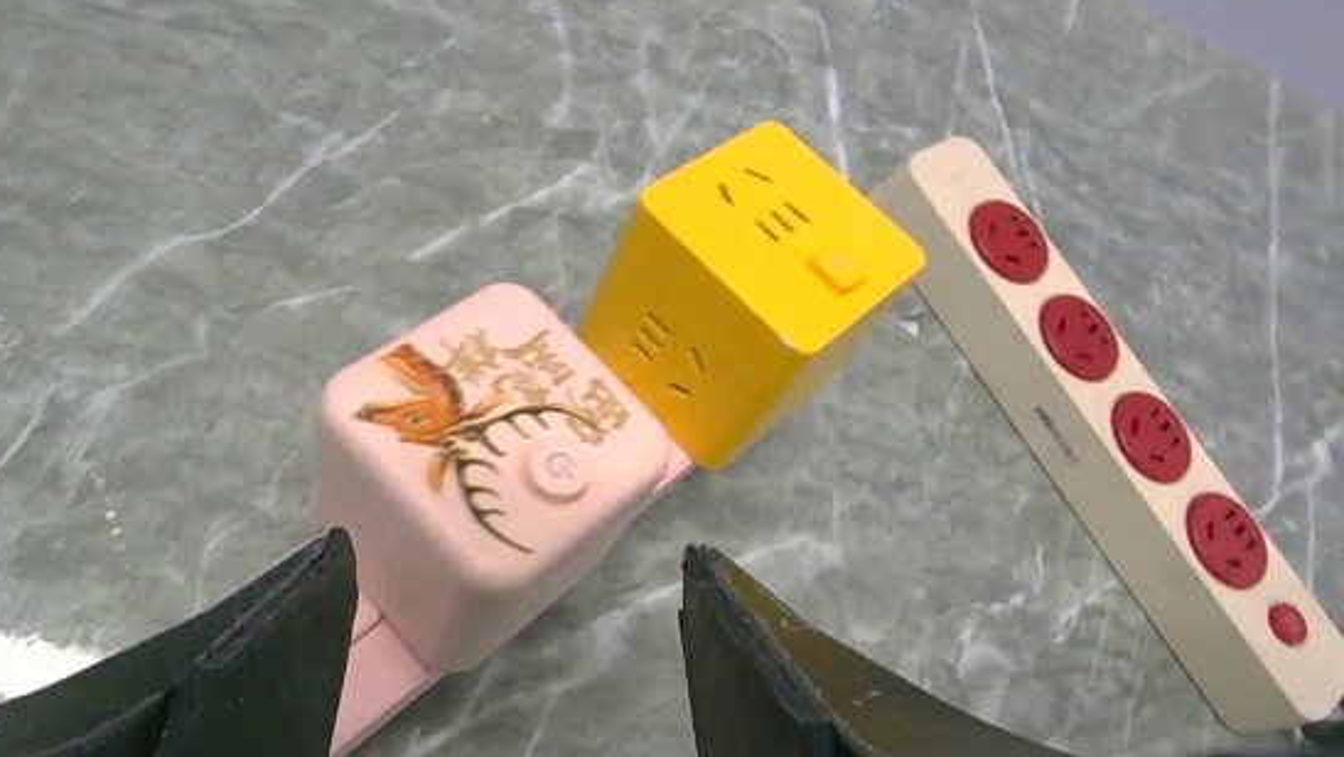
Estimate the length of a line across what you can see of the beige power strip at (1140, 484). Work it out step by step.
Real span ≈ 24.3 cm
Edge pixels: (906, 164), (1311, 718)
Span in the image = √((1311 - 906)² + (718 - 164)²) = 686 px
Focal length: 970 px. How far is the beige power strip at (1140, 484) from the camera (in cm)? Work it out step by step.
Depth = focal length × real span / span in the image = 970 × 24.3 / 686 = 34.4 cm
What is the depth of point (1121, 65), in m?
0.515
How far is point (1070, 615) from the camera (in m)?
0.348
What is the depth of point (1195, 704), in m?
0.354
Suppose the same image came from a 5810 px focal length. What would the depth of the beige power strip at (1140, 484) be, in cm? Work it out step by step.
Depth = focal length × real span / span in the image = 5810 × 24.3 / 686 = 205.8 cm
